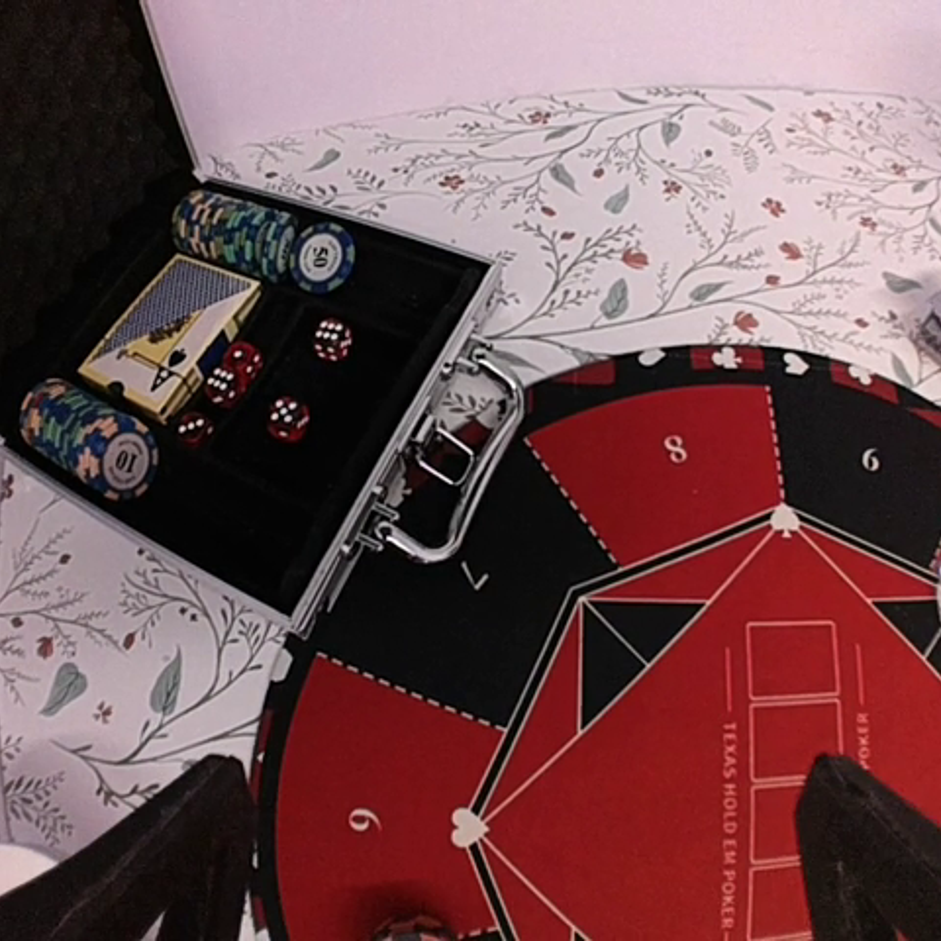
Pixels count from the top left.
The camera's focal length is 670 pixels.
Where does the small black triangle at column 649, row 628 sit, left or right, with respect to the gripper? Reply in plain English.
The lateral correction needed for the small black triangle at column 649, row 628 is to the right.

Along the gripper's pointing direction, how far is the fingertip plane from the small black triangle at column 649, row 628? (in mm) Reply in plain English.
Looking down the gripper's axis, the fingertips are behind the small black triangle at column 649, row 628 by 164 mm.

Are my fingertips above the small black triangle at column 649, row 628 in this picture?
No.

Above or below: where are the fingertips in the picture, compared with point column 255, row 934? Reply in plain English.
The fingertips appear above point column 255, row 934 in the picture.

